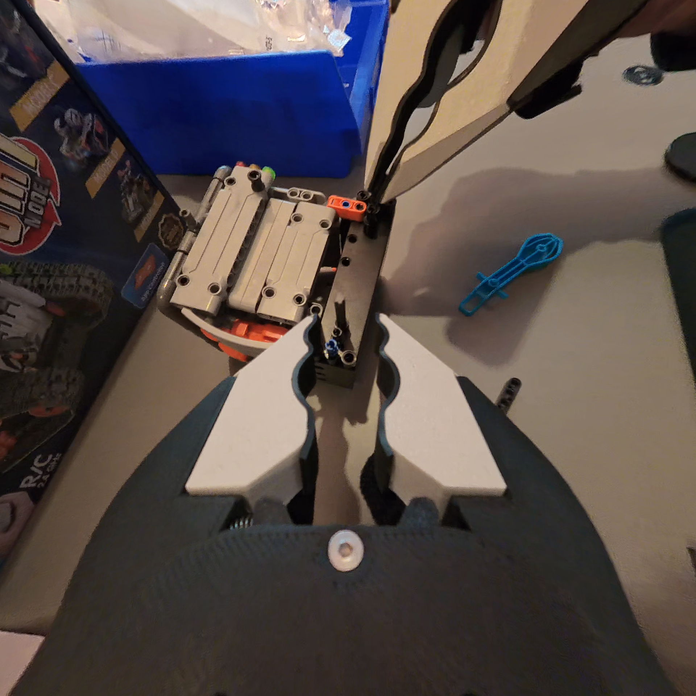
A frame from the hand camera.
Input: Estimate the camera's range to the blue bin near x=226, y=113.
Output: 242mm
Input: Need depth of the printed product box near x=56, y=263 from the camera.
Output: 182mm
Input: depth from camera for the long black block near x=354, y=263
Output: 163mm
